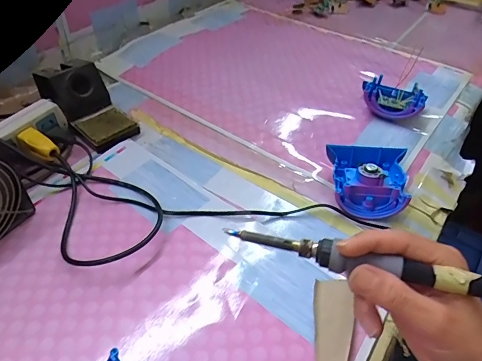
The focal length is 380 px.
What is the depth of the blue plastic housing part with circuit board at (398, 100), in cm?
54.9
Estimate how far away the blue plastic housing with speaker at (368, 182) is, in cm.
45.1
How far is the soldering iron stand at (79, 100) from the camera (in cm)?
53.3
